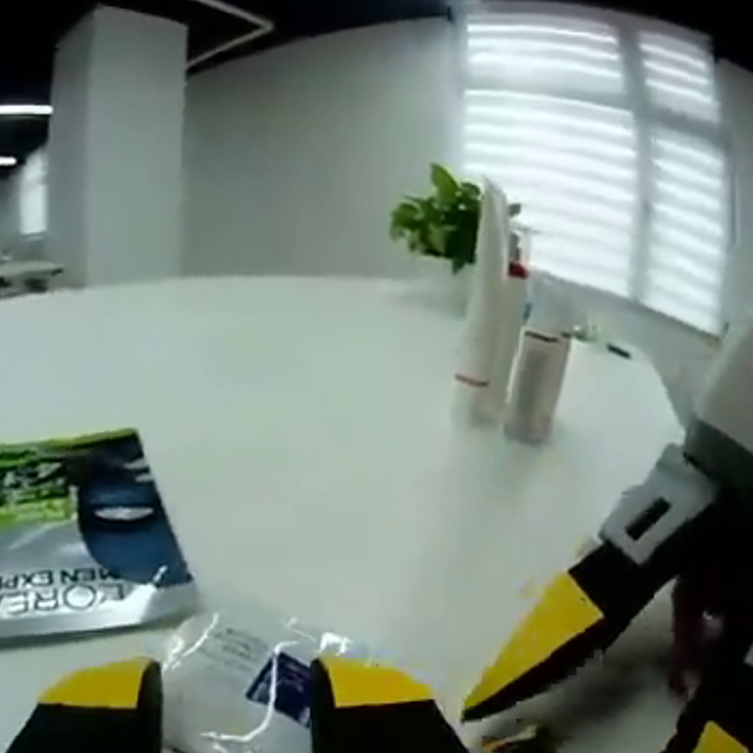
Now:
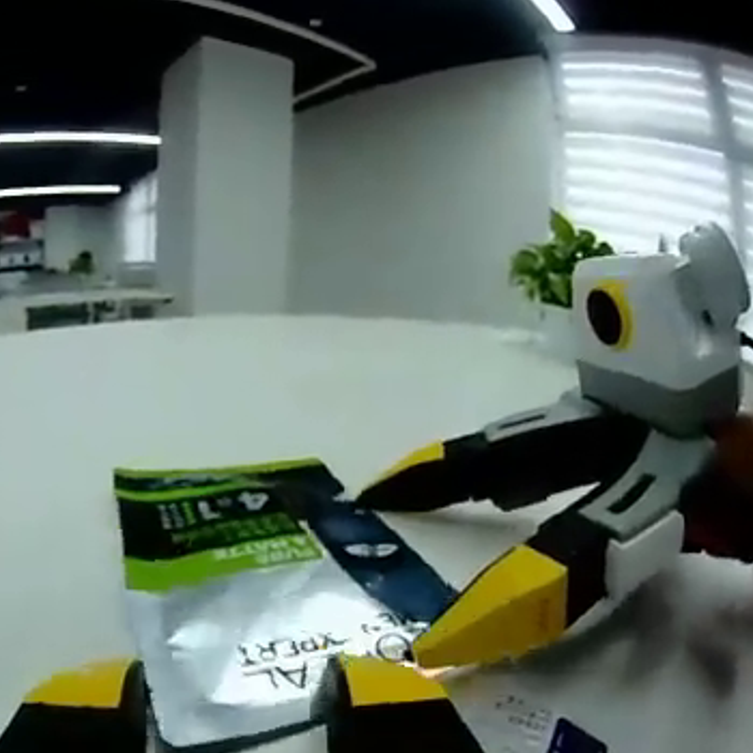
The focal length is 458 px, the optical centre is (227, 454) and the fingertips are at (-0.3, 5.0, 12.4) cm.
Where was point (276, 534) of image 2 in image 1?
[43, 498]
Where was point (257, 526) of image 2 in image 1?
[34, 491]
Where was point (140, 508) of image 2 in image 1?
out of view
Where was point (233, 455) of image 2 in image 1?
[63, 423]
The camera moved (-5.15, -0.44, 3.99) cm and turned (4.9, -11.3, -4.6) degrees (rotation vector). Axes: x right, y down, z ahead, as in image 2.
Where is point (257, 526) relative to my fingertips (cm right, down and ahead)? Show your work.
Match in image 1: (34, 491)
Lens distortion: too large to triangulate
Depth by eye ≈ 19.6 cm
Right of the camera = (x − centre x) × depth ÷ focal length = (257 − 227) × 19.6 ÷ 458 = 1.3 cm
Down from the camera = (y − centre y) × depth ÷ focal length = (526 − 454) × 19.6 ÷ 458 = 3.1 cm
Offset = (right, down, depth) − fingertips = (1.3, 3.1, 19.6) − (-0.3, 5.0, 12.4) = (1.6, -1.9, 7.2) cm
Between the fingers? no
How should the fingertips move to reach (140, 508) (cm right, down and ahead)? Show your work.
Match in image 1: out of view, so can't triangulate
Depth by eye ≈ 20.6 cm
Right of the camera = (x − centre x) × depth ÷ focal length = (140 − 227) × 20.6 ÷ 458 = -3.9 cm
Down from the camera = (y − centre y) × depth ÷ focal length = (508 − 454) × 20.6 ÷ 458 = 2.4 cm
Offset = (right, down, depth) − fingertips = (-3.9, 2.4, 20.6) − (-0.3, 5.0, 12.4) = (-3.6, -2.6, 8.2) cm
Between the fingers? no
